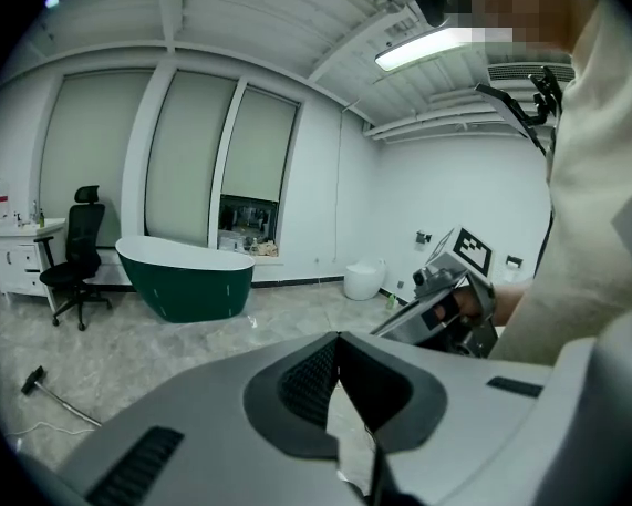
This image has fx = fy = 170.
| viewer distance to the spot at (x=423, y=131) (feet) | 5.9 |
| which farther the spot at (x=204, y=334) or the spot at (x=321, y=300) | spot at (x=321, y=300) |
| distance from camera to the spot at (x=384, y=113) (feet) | 6.7 |
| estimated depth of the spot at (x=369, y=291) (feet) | 7.4 |
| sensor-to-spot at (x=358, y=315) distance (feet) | 6.3 |
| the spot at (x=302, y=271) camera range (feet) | 8.2 |
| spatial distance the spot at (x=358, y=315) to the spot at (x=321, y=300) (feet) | 1.7 |
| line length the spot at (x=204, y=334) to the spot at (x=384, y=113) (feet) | 11.8 |
